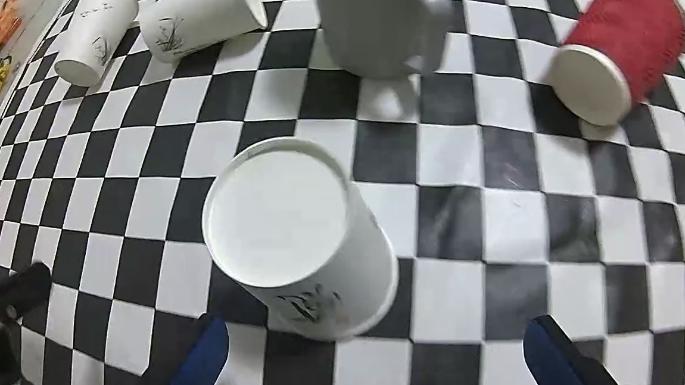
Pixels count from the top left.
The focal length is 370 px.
Input: Should a gripper that must stay clear of the red cup near [627, 39] avoid moving left from the white paper cup near [289, 227], as seen by the camera?
Output: no
Input: Is it true that the white paper cup near [289, 227] is closer to the camera than the red cup near [627, 39]?
Output: yes
Input: A hand reaching in from which edge of the photo is less likely to knock the red cup near [627, 39], left or right?
Output: left
Input: Suppose a cable pulls the red cup near [627, 39] and the white paper cup near [289, 227] toward the lens at the same speed. Does the red cup near [627, 39] arrive first?
Output: no
Input: After applying np.flipud to the image, which would appear lower, the red cup near [627, 39] or the white paper cup near [289, 227]?
Output: the red cup
